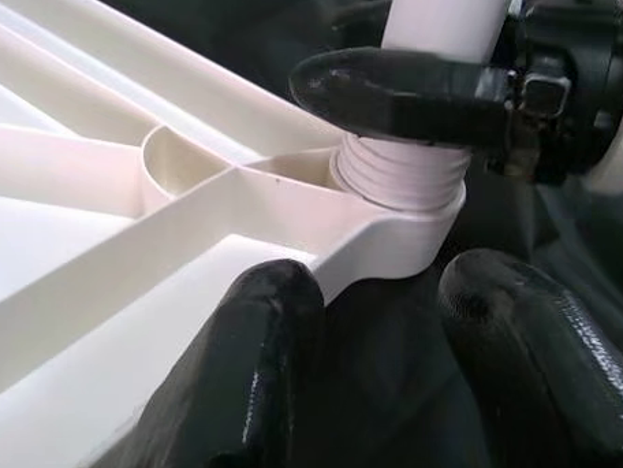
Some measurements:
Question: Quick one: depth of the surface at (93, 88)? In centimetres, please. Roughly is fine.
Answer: 22 centimetres

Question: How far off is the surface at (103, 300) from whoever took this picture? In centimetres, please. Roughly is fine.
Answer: 15 centimetres

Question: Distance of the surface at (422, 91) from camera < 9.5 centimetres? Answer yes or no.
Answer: no

